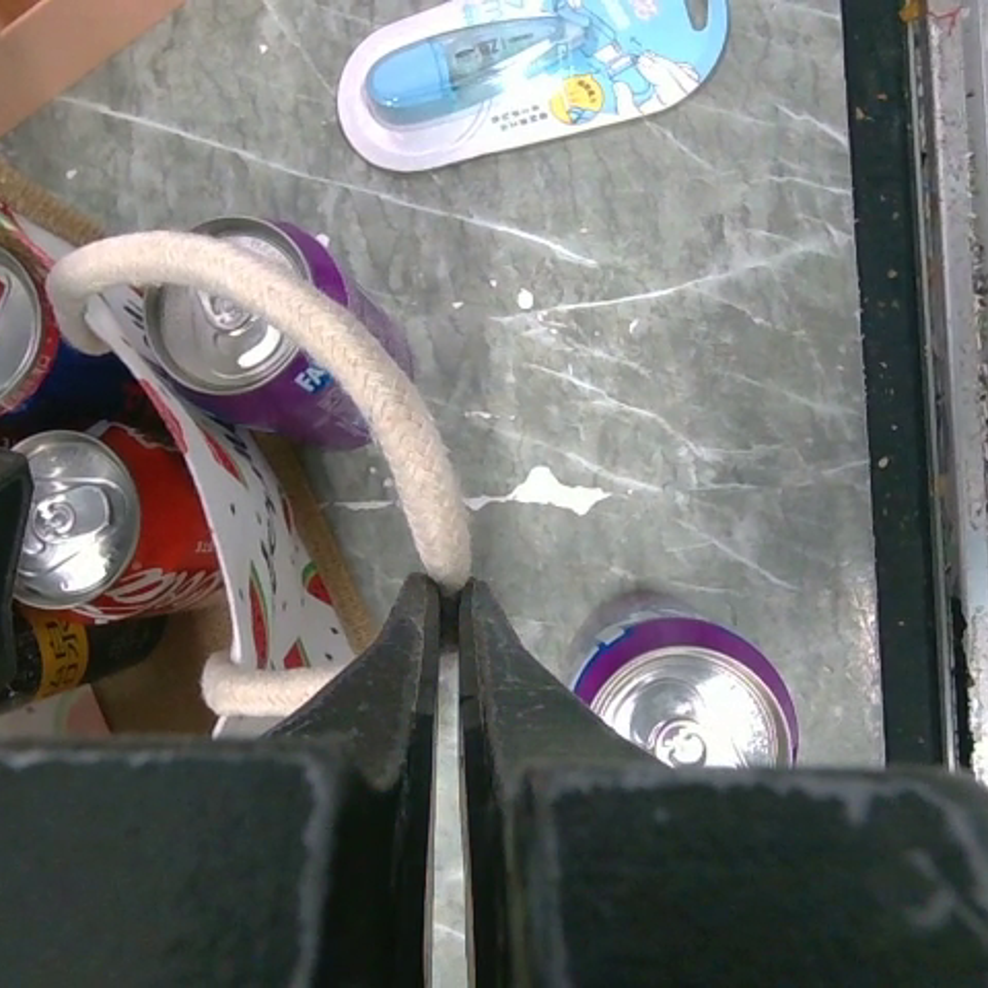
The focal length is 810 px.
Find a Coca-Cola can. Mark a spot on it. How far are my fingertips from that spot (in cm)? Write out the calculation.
Where the fingertips would meet: pixel (470, 601), depth ≈ 14.9 cm
Coca-Cola can: pixel (120, 544), depth ≈ 23.8 cm
Ahead = object depth - fingertip depth = 23.8 - 14.9 = 8.9 cm
Right of the fingertips ≈ -10.3 cm
Down from the fingertips ≈ -0.5 cm
Total distance = √(ahead² + right² + down²) = √(8.9² + (-10.3)² + (-0.5)²) = 13.6 cm
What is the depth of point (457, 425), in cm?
34.2
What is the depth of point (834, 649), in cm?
31.4
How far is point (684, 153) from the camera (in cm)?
33.4
